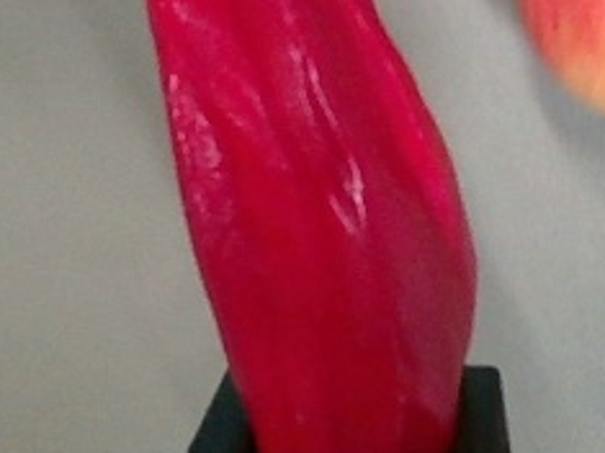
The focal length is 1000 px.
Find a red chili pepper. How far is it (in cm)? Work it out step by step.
Location: (328, 227)
Edge pixels: (194, 245), (460, 198)
Size in pixels = sqrt((460 - 194)^2 + (245 - 198)^2) = 270 px
True size: about 3.5 cm
Distance = focal length * true size / size in pixels = 1000 * 3.5 / 270 = 13.0 cm
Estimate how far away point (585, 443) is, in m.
0.267
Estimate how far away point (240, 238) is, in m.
0.126
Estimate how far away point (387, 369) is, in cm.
12.7
